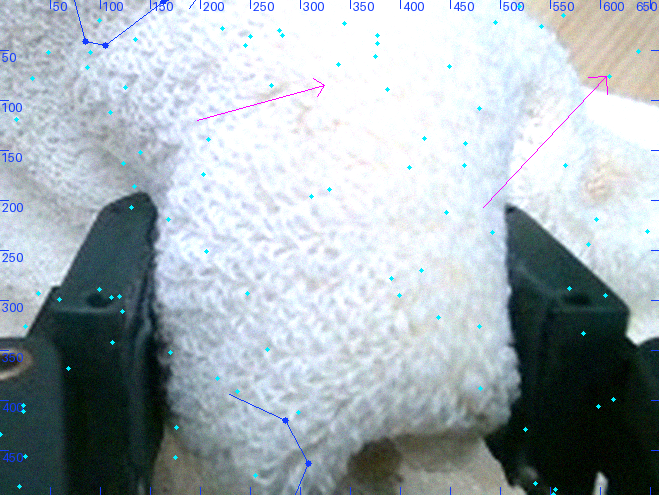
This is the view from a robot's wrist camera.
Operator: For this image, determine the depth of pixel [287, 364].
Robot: 74 mm.
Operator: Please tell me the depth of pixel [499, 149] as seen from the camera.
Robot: 87 mm.
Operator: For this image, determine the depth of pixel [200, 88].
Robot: 83 mm.
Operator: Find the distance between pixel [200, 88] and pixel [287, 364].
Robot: 35 mm.
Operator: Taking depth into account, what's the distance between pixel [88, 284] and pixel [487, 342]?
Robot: 43 mm.
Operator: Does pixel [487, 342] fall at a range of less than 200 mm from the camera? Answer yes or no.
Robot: Yes.
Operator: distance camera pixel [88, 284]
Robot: 75 mm.
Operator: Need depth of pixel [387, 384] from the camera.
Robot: 73 mm.
